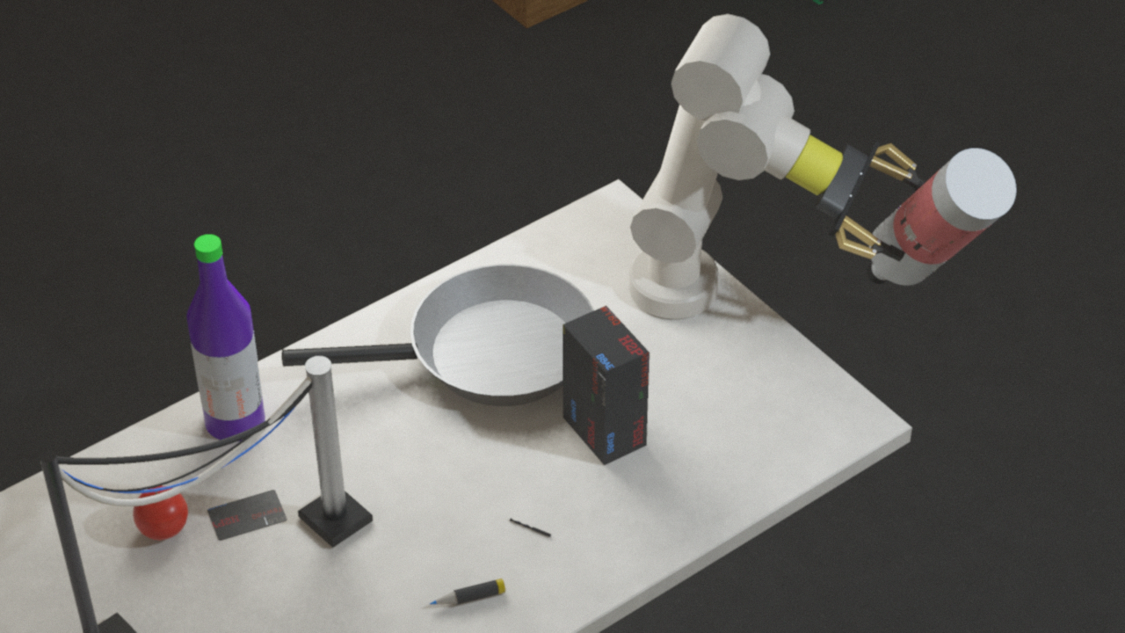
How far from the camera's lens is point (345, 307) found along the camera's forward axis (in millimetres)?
4145

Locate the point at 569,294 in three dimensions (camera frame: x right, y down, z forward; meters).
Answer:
(0.010, -0.028, 2.912)

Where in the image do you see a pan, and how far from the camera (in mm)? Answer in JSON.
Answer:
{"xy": [482, 334], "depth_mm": 2903}

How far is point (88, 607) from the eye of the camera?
7.947 feet

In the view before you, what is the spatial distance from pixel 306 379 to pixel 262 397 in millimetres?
295

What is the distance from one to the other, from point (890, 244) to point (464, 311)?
1.909ft

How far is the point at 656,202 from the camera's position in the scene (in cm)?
282.2

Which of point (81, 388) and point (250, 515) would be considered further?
point (81, 388)

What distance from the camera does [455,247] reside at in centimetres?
426.2

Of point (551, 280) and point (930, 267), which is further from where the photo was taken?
point (551, 280)

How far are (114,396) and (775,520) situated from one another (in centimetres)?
166.3

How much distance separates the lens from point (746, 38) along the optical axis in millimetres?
2664

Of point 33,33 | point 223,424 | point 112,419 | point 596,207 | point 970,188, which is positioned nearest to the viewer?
point 970,188

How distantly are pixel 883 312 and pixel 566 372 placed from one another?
59.80 inches

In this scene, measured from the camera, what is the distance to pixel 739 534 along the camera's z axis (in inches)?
105.22

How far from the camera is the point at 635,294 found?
2933 mm

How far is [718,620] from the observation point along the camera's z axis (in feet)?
11.880

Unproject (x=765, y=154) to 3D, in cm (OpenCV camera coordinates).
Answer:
(24.3, -19.4, 265.8)
